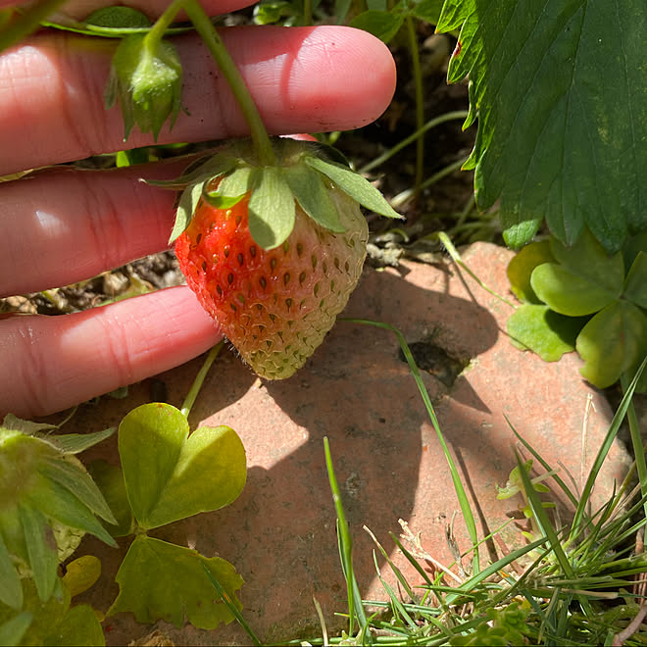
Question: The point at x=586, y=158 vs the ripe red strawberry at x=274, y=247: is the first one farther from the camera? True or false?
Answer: True

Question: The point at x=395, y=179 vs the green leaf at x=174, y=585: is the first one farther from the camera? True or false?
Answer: True

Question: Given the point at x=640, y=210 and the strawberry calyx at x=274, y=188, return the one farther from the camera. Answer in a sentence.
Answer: Measured from the camera, the farther of the point at x=640, y=210 and the strawberry calyx at x=274, y=188 is the point at x=640, y=210.

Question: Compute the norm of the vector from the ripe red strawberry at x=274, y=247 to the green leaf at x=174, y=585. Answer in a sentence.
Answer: The real-world distance between the ripe red strawberry at x=274, y=247 and the green leaf at x=174, y=585 is approximately 2.1 in.

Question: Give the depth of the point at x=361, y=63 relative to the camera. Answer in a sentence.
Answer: The distance from the camera to the point at x=361, y=63 comes out to 6.6 in.

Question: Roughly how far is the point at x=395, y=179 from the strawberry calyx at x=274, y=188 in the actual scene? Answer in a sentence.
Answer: The 3D distance between the point at x=395, y=179 and the strawberry calyx at x=274, y=188 comes to 3.1 in.

